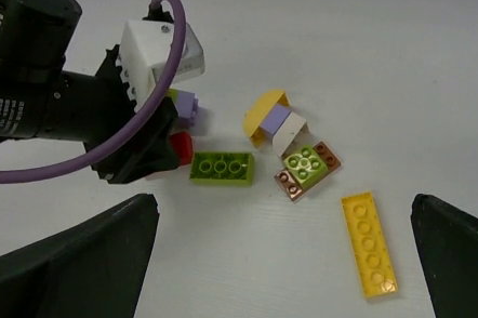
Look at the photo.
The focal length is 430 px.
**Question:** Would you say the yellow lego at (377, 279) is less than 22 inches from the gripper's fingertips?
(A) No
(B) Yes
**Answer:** (B)

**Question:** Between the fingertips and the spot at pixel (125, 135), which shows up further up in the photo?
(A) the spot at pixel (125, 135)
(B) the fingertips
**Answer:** (A)

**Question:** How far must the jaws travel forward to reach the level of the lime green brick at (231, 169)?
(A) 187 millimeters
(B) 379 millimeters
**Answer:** (A)

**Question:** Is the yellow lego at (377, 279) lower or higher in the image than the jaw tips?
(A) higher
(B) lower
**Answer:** (B)

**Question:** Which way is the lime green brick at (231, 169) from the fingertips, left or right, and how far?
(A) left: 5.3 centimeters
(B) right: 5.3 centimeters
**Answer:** (A)

